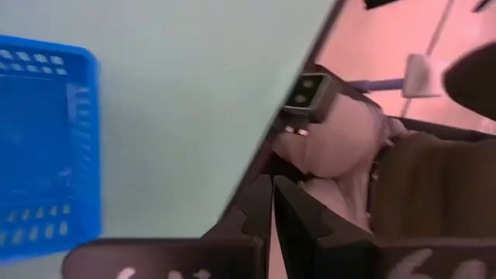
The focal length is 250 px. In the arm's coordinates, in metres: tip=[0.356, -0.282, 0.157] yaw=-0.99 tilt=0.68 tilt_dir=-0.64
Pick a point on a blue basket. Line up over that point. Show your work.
Blue basket: pixel (39, 147)
Spot straight below the gripper: (163, 146)
Offset right in the image ≈ -0.088 m
Offset up in the image ≈ 0.006 m
Image right, in the arm's axes = (cos(yaw), sin(yaw)) = (cos(-0.99), sin(-0.99)) = (0.549, -0.836)
Image up, in the arm's axes = (-sin(yaw), cos(yaw)) = (0.836, 0.549)
Move = offset right * image right + offset up * image up = -0.088 * (0.549, -0.836) + 0.006 * (0.836, 0.549) = (-0.043, 0.077) m
Target = tip + move = (0.356, -0.282) + (-0.043, 0.077) = (0.313, -0.205) m
Length of the move = sqrt((-0.043)^2 + 0.077^2) = 0.088 m
Lined up already (within 0.02 m)? 0.088 >= 0.02, so no
